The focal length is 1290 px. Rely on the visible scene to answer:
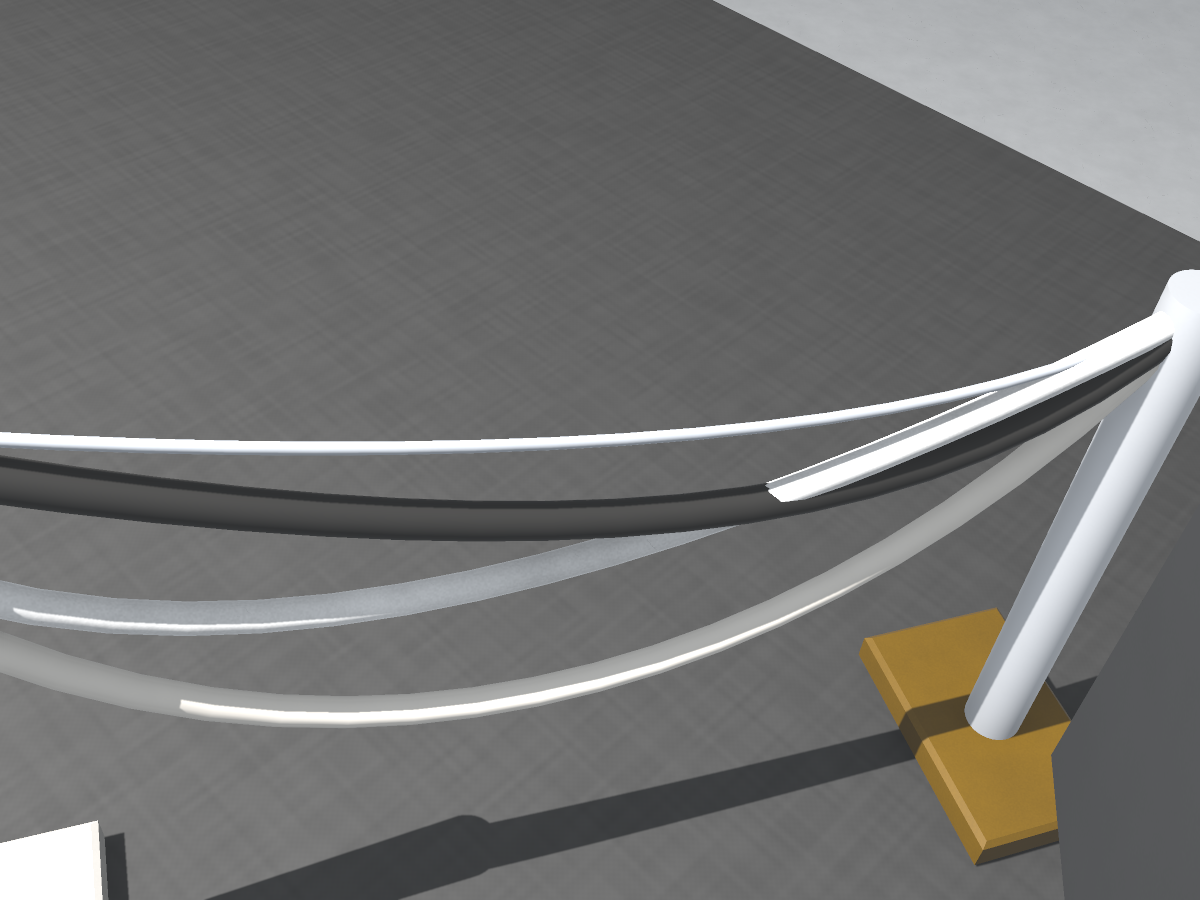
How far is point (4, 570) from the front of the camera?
1.724 ft

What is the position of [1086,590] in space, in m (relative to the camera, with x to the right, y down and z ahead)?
(0.159, 0.046, 0.421)

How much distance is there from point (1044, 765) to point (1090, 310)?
31.1cm

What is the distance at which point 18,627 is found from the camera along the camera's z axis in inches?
19.93

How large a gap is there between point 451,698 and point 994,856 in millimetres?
218

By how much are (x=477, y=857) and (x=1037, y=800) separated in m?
0.202

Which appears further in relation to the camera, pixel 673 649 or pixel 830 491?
pixel 673 649

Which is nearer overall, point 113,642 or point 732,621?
point 732,621

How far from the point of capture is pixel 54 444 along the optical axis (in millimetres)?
261

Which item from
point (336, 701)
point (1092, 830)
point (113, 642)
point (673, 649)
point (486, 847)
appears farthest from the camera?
point (113, 642)

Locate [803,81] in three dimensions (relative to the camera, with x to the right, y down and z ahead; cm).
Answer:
(13.5, -24.4, 85.4)

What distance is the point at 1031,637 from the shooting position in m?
0.441

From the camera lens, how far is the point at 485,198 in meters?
0.734

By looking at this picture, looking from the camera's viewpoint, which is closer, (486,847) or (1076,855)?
(1076,855)

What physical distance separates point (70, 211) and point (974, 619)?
51.2 centimetres

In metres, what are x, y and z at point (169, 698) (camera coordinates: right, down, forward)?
(-0.109, 0.063, 0.326)

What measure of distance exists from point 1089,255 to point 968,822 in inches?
15.61

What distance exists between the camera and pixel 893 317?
68.3 cm

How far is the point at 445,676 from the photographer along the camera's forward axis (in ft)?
1.654

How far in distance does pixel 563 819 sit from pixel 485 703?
112 mm

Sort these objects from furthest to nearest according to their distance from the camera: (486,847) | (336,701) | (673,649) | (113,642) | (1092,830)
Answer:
(113,642) > (486,847) > (673,649) > (336,701) > (1092,830)

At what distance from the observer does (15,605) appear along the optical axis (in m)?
0.287

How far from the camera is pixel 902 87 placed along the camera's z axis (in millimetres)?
2275
